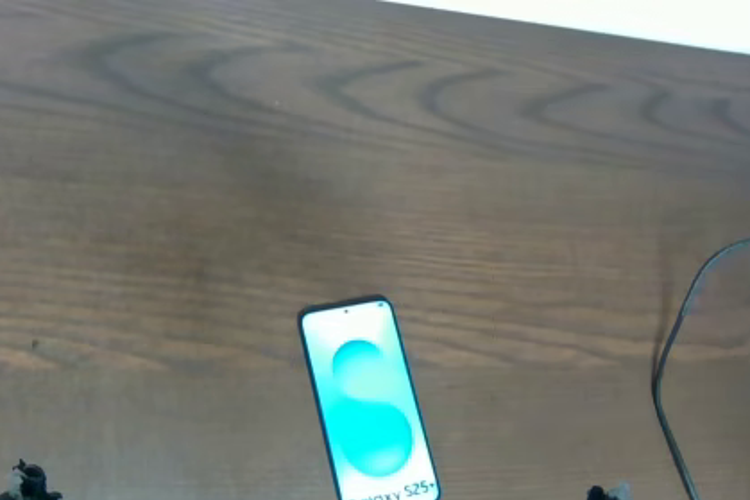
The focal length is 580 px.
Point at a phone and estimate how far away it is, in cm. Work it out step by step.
Location: (380, 456)
Edge pixels: (321, 418), (417, 396)
Size in the image = sqrt((417 - 321)**2 + (418 - 396)**2) = 98 px
Actual size ~ 7.4 cm
Distance = focal length * actual size / size in the image = 580 * 7.4 / 98 = 43.8 cm
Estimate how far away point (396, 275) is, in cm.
47.2
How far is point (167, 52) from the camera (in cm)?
48.0
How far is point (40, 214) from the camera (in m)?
0.422
